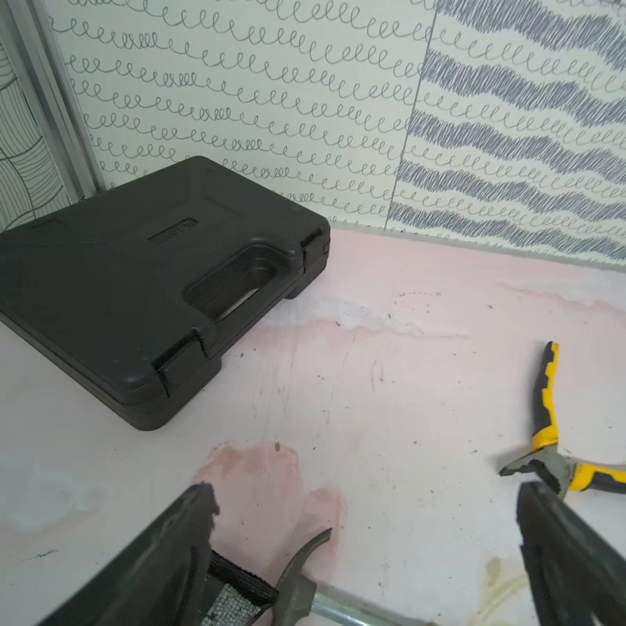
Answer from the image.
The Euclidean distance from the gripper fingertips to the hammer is 146 mm.
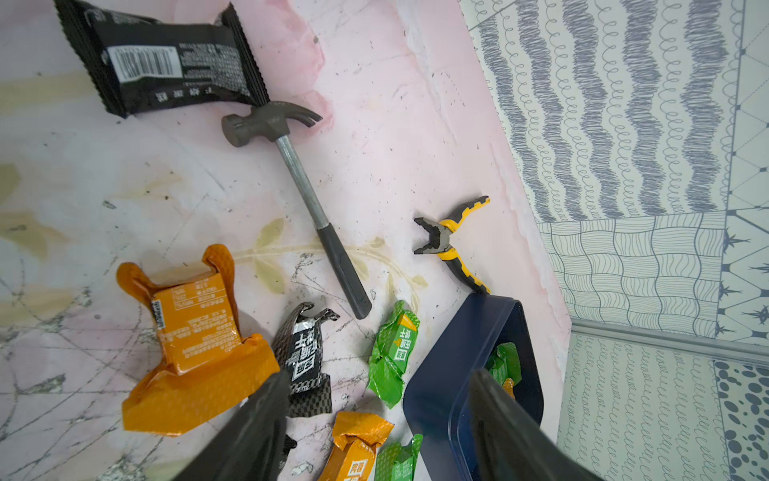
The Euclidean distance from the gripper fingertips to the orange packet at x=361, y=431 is 150 mm.
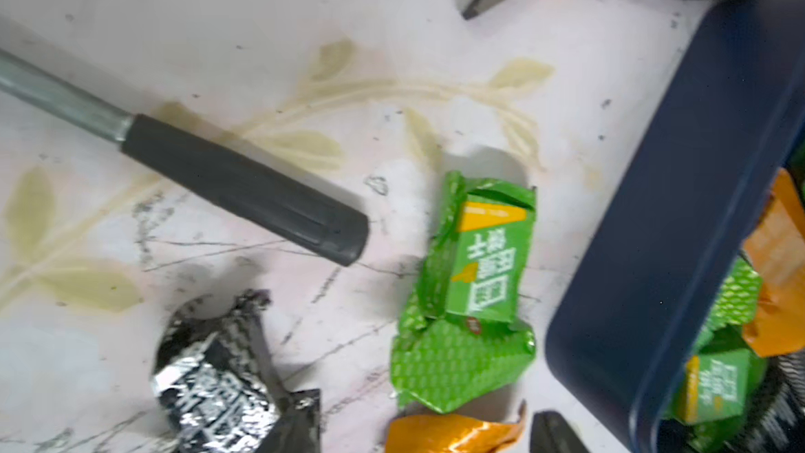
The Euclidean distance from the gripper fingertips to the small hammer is 82 mm.
